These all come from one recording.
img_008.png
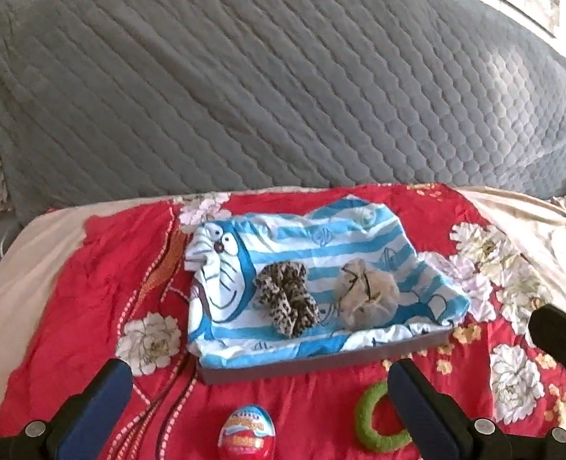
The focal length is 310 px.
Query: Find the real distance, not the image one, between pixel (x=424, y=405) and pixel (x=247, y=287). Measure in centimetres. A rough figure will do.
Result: 35 cm or so.
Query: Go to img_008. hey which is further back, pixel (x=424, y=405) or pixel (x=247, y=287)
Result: That's pixel (x=247, y=287).
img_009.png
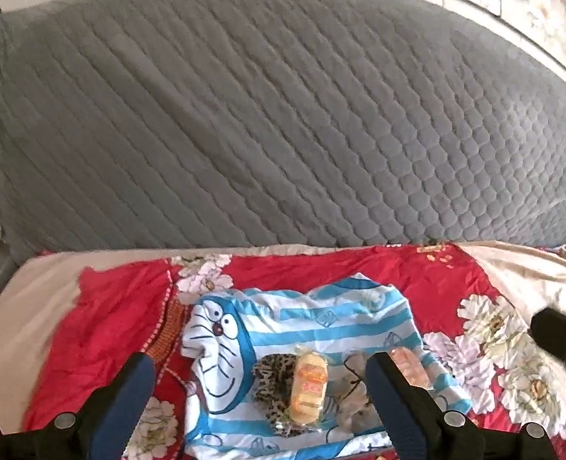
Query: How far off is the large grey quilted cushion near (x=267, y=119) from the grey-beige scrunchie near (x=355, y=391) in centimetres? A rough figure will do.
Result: Looks like 47 cm.
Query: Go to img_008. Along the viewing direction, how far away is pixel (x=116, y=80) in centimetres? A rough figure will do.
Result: Maybe 51 cm.
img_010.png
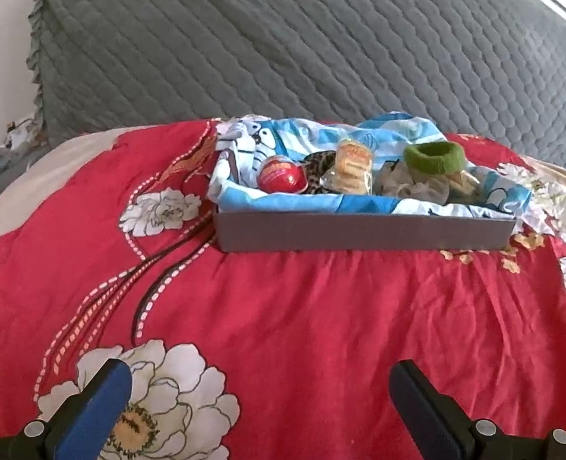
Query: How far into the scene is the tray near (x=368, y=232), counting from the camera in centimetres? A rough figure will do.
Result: The camera is 26 cm from the tray near (x=368, y=232).
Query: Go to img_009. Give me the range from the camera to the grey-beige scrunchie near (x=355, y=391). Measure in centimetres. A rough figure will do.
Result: 31 cm from the camera.
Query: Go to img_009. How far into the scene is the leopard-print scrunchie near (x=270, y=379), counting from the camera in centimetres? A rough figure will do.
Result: Approximately 34 cm.
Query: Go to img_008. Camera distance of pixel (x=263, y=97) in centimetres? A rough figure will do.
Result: 60 cm from the camera.
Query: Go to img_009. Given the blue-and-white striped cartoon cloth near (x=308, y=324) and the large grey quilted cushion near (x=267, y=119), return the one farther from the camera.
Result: The large grey quilted cushion.
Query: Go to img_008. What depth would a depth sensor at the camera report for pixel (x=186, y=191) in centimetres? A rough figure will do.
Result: That's 65 cm.
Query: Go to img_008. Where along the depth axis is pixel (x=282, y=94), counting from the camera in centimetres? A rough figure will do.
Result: Close to 60 cm.
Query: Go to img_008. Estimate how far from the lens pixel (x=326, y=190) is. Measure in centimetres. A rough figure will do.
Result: Somewhere near 64 cm.
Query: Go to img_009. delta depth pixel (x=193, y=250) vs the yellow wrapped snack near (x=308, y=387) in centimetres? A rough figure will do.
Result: 30 cm.
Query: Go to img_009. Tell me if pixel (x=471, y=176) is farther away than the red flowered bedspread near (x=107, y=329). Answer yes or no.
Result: Yes.
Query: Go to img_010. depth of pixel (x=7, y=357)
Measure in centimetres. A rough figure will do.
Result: The camera is 14 cm from pixel (x=7, y=357).
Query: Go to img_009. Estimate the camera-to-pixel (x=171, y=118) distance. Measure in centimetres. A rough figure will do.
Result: It's 52 cm away.
